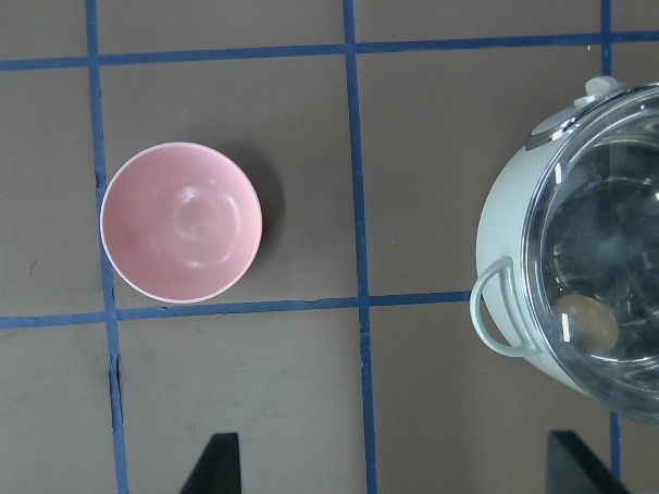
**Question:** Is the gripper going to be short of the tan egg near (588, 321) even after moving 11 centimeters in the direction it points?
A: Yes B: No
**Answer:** A

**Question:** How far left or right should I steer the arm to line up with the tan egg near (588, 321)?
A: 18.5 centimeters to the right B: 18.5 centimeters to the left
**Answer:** A

